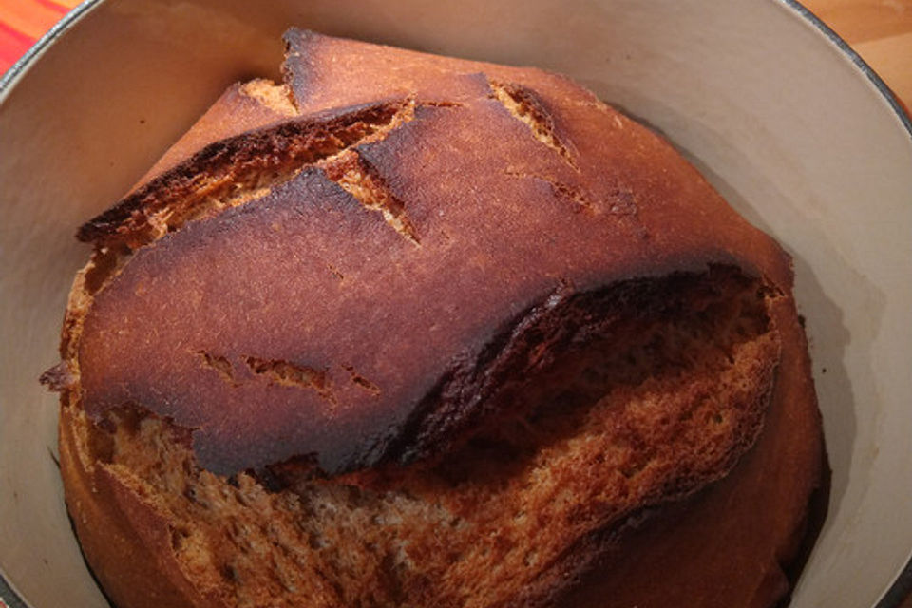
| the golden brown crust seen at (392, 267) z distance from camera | 33.6 cm |
